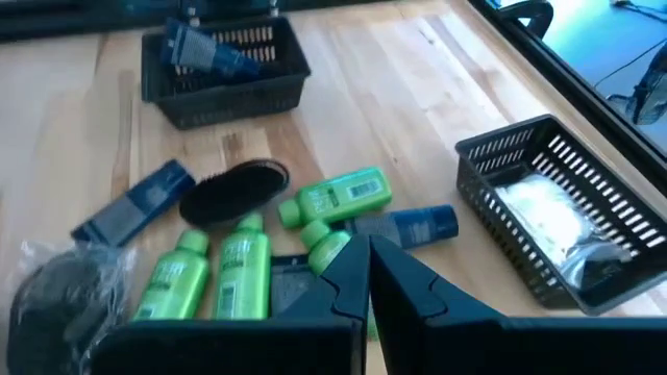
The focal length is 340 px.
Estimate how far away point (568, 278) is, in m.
0.241
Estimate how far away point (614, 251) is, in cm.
26.4
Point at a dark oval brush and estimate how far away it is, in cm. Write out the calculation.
Location: (235, 192)
Endpoints: (182, 214), (287, 170)
Size in pixels = √((287 − 182)² + (214 − 170)²) = 114 px
Physical size ≈ 9.6 cm
Distance = focal length × physical size ÷ size in pixels = 340 × 9.6 ÷ 114 = 28.6 cm
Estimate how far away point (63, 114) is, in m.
0.352
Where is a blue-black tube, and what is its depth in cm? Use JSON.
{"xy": [418, 227], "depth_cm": 27.3}
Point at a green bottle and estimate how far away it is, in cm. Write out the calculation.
Location: (174, 290)
Endpoints: (155, 270), (203, 289)
Size in pixels = √((203 − 155)² + (289 − 270)²) = 52 px
Physical size ≈ 3.6 cm
Distance = focal length × physical size ÷ size in pixels = 340 × 3.6 ÷ 52 = 23.5 cm
